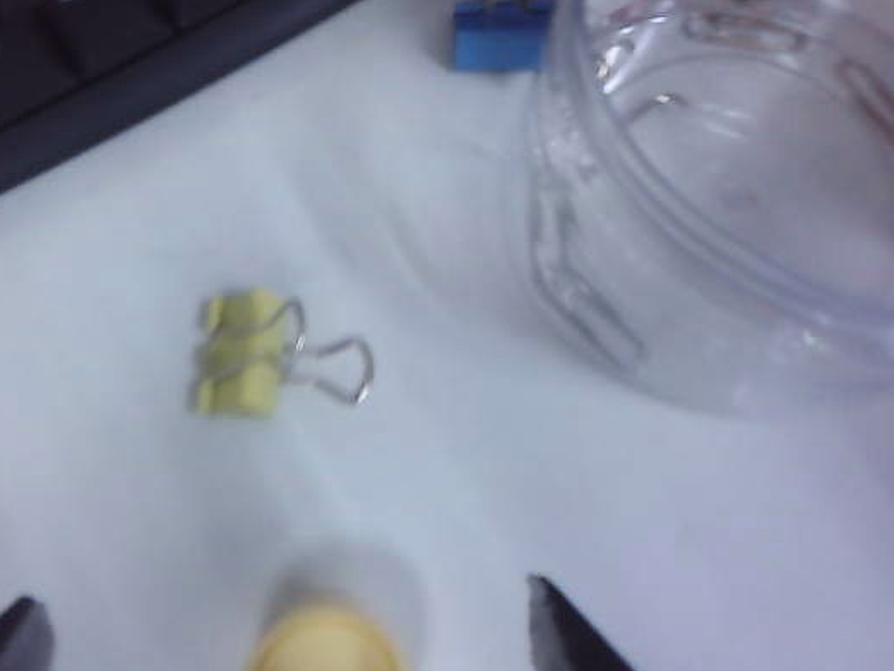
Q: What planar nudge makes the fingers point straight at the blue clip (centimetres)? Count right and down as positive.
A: 4.1, -4.4
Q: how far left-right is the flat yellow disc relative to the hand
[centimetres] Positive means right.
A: 0.2
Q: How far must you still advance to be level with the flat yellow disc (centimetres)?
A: 3.3
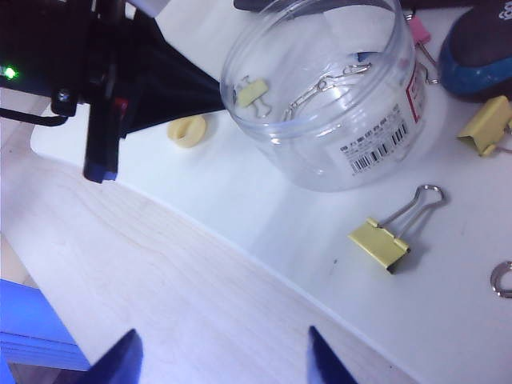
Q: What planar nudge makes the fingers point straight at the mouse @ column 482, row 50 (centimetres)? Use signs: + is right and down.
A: 10.9, -4.9
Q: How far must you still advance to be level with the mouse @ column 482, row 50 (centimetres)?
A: 11.8
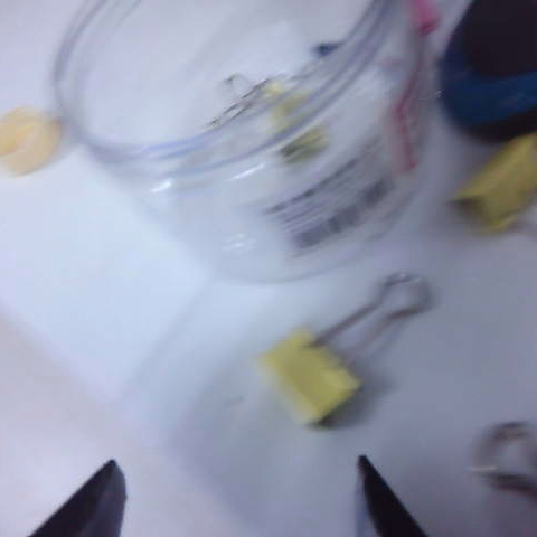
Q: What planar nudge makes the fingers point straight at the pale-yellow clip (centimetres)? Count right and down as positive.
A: 0.9, -4.8
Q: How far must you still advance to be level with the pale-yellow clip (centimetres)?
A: 5.7
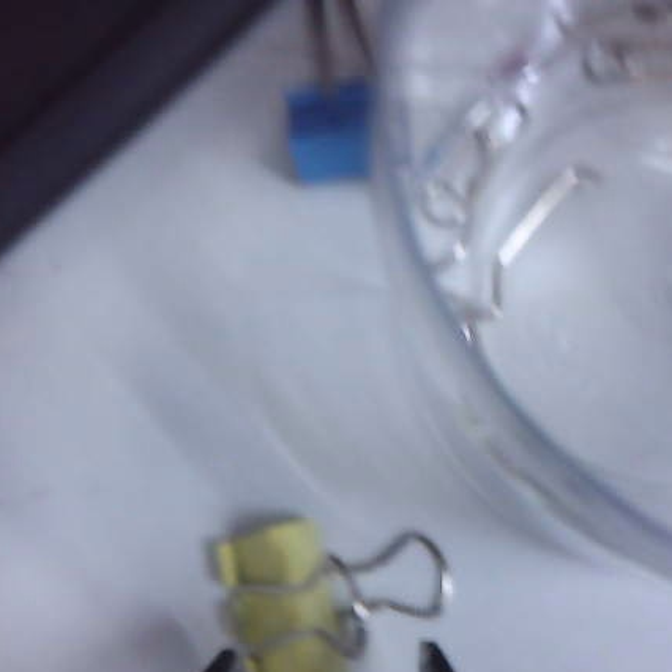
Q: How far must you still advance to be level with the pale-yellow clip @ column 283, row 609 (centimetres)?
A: 2.3
